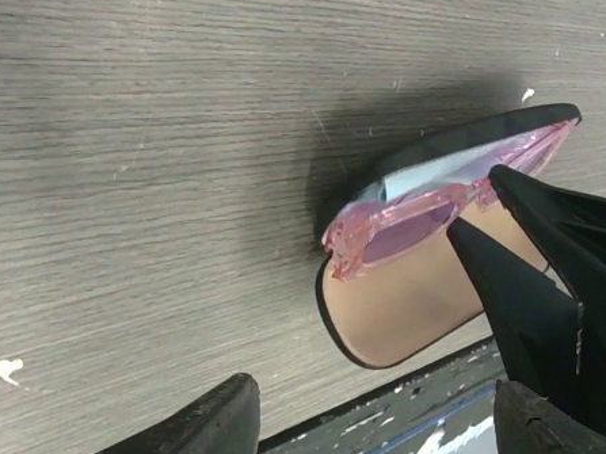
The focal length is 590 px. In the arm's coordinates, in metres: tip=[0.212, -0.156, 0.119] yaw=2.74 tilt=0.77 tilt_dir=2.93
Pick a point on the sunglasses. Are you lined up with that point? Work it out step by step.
Sunglasses: at (406, 224)
Going straight down, the gripper lands at: (167, 210)
Offset right in the picture: about 0.095 m
Offset up in the picture: about -0.038 m
Picture right, in the arm's axes = (cos(yaw), sin(yaw)) = (cos(2.74), sin(2.74)) = (-0.920, 0.391)
Picture up, in the arm's axes = (-sin(yaw), cos(yaw)) = (-0.391, -0.920)
Move = offset right * picture right + offset up * picture up = 0.095 * (-0.920, 0.391) + (-0.038) * (-0.391, -0.920) = (-0.073, 0.072) m
Target = tip + move = (0.212, -0.156) + (-0.073, 0.072) = (0.139, -0.084) m
Distance to move = sqrt((-0.073)^2 + 0.072^2) = 0.103 m
Lined up (within 0.02 m)? 0.103 >= 0.02, so no
